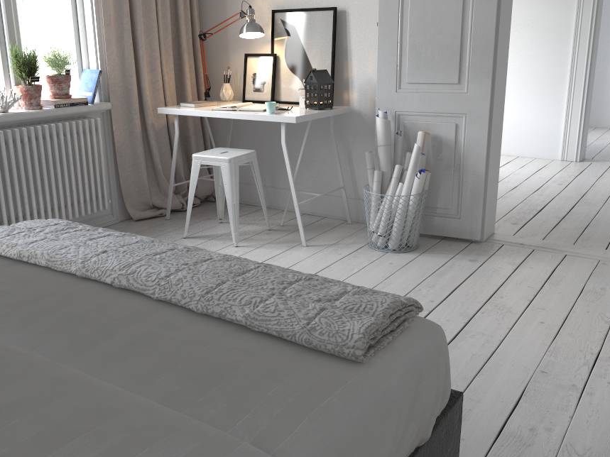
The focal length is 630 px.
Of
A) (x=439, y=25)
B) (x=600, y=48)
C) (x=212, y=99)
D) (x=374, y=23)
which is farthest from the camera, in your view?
(x=600, y=48)

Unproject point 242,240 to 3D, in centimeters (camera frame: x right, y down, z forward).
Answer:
(-39, 8, 390)

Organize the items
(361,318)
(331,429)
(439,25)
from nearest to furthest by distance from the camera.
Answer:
(331,429) < (361,318) < (439,25)

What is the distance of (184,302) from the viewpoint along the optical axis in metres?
1.53

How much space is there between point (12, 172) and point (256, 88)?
1.69 m

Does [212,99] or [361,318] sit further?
[212,99]

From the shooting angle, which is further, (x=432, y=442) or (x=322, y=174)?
(x=322, y=174)

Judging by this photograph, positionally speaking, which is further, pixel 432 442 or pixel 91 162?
pixel 91 162

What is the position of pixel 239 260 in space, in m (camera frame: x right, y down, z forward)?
(-0.19, 0.09, 1.78)

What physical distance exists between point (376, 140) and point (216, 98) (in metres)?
1.43

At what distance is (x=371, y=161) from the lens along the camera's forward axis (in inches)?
148

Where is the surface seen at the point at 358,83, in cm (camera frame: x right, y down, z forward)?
(35, -93, 403)

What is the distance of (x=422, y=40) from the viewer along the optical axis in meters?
3.62

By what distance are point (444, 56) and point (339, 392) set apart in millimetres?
2794

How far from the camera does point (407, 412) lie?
1301mm

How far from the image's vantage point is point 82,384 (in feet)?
3.75

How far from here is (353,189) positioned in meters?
4.25

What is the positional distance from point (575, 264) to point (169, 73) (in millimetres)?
2876

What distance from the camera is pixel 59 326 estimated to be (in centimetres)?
145

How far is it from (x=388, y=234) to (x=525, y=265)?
30.2 inches

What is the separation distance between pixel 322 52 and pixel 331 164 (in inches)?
29.1

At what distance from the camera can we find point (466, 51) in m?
3.55

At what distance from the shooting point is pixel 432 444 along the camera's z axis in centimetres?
148
